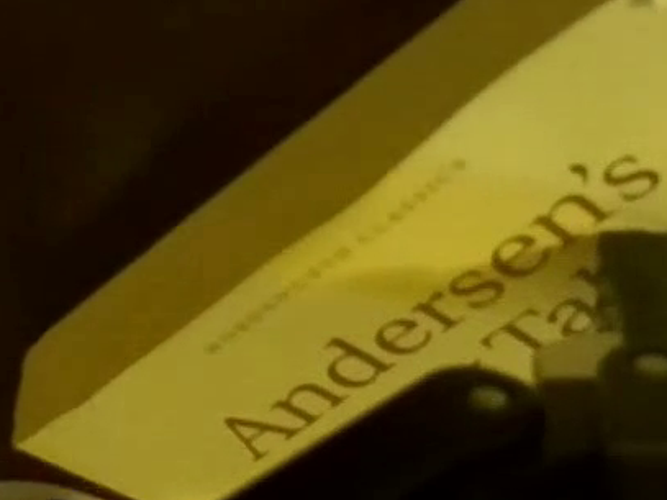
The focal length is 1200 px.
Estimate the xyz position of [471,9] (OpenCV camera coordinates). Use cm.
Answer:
(1.8, -3.2, 15.5)

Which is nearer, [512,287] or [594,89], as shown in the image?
[594,89]

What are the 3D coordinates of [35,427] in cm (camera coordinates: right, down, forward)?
(-4.4, 2.6, 18.7)

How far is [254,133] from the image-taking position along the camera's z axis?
176 mm

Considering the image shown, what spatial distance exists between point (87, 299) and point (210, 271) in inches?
1.38

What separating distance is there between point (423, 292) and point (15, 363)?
79 mm

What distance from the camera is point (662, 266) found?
0.15m

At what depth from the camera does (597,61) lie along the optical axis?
144 mm

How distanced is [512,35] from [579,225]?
0.03 metres

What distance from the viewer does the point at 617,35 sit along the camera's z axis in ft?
0.46

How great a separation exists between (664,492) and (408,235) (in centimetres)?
7.0

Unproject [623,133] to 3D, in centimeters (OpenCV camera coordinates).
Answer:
(3.7, -1.5, 15.1)

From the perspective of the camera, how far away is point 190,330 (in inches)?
6.83

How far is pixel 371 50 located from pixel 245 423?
0.06 meters

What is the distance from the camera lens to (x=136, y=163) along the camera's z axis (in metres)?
0.18

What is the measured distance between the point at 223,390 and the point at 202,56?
0.05 meters

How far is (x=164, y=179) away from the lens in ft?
0.60

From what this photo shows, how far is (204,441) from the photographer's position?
7.40 inches

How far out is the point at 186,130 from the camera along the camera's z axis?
0.574 feet

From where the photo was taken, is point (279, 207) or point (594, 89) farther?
point (279, 207)
